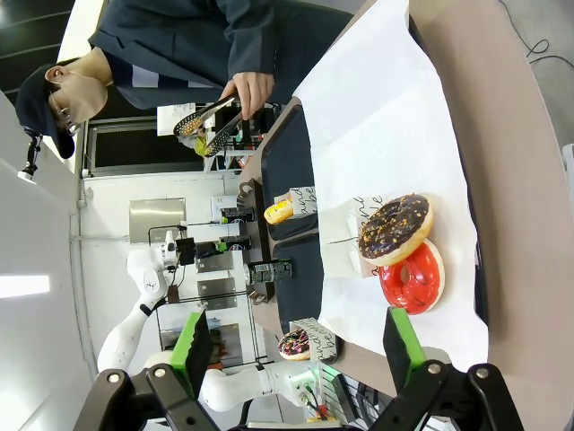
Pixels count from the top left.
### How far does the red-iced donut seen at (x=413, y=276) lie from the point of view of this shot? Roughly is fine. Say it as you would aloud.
Thirty-three centimetres

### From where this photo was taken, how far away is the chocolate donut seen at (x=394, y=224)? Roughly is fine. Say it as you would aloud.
Thirty-two centimetres

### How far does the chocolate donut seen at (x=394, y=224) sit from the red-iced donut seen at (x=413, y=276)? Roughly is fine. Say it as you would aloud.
Six centimetres

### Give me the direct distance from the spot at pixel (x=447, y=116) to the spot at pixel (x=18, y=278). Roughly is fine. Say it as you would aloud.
Three hundred twenty centimetres

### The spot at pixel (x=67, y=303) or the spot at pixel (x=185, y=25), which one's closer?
The spot at pixel (x=185, y=25)

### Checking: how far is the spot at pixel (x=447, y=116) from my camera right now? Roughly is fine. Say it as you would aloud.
Twenty-six centimetres

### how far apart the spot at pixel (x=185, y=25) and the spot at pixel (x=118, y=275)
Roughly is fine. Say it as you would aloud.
Three hundred seventy-eight centimetres

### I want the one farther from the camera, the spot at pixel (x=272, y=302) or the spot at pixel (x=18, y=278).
The spot at pixel (x=18, y=278)

